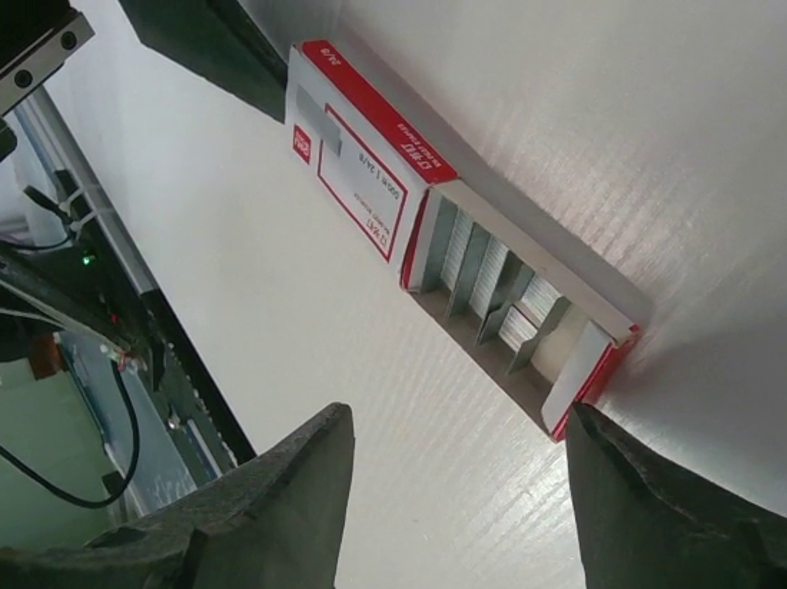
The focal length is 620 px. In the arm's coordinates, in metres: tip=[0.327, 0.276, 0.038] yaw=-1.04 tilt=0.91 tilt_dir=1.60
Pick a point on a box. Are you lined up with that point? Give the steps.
Box: at (525, 296)
Going straight down, the gripper lands at: (522, 381)
Offset right in the image ≈ -0.002 m
Offset up in the image ≈ 0.023 m
Image right, in the arm's axes = (cos(yaw), sin(yaw)) = (cos(-1.04), sin(-1.04)) = (0.506, -0.862)
Image up, in the arm's axes = (-sin(yaw), cos(yaw)) = (0.862, 0.506)
Move = offset right × image right + offset up × image up = -0.002 × (0.506, -0.862) + 0.023 × (0.862, 0.506) = (0.019, 0.013) m
Goal = tip + move = (0.327, 0.276) + (0.019, 0.013) = (0.346, 0.289) m
Length of the move = √(0.019² + 0.013²) = 0.023 m
Lined up (within 0.02 m)? 0.023 ≥ 0.02, so no
